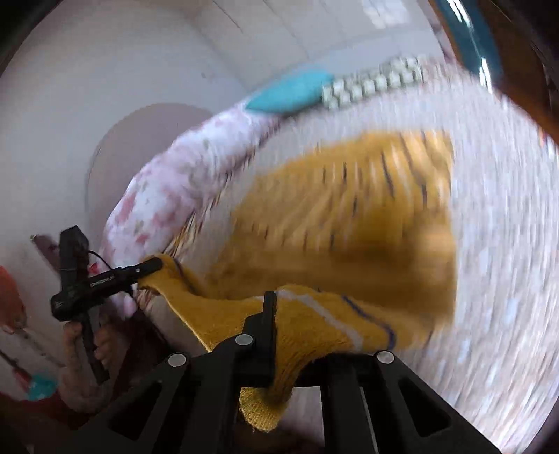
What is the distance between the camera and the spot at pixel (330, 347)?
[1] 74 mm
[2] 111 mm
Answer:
1
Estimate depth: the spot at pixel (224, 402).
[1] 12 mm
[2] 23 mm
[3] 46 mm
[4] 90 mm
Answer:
3
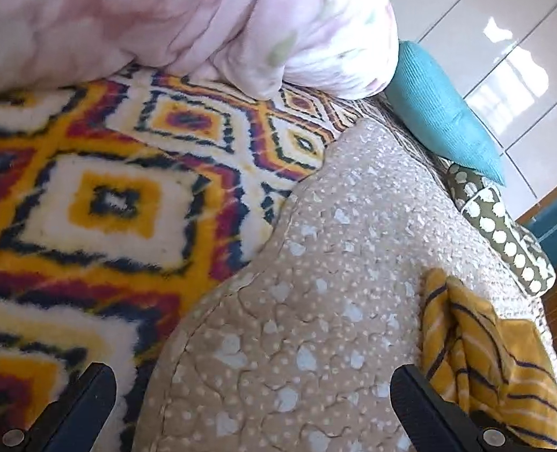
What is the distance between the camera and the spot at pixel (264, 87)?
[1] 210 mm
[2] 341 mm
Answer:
2
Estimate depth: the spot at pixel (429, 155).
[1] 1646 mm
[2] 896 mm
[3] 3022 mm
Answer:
2
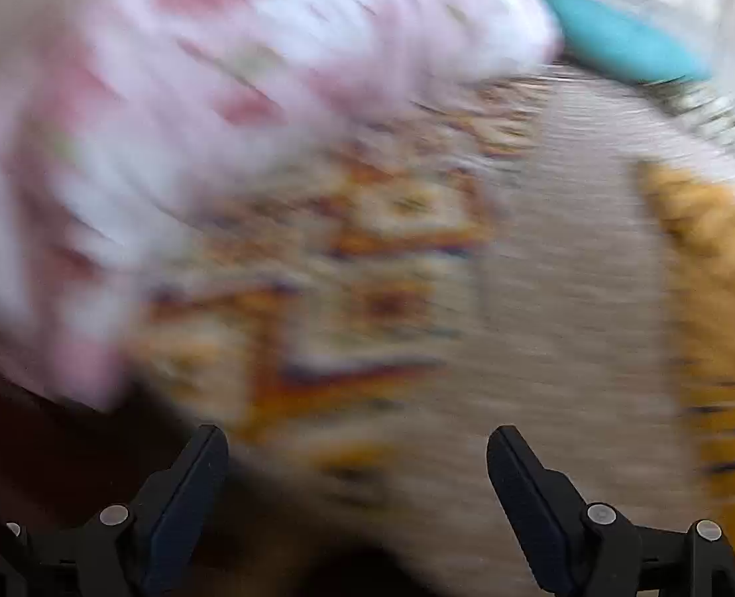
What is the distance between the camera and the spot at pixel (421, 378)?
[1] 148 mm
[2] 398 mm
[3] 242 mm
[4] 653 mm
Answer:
3
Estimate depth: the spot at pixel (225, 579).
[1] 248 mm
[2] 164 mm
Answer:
2
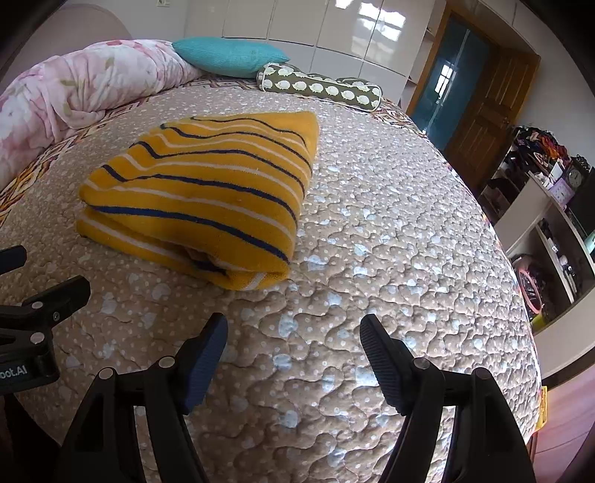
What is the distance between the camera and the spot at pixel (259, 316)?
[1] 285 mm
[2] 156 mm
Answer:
2
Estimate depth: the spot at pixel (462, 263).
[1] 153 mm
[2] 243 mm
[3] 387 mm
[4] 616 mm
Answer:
2
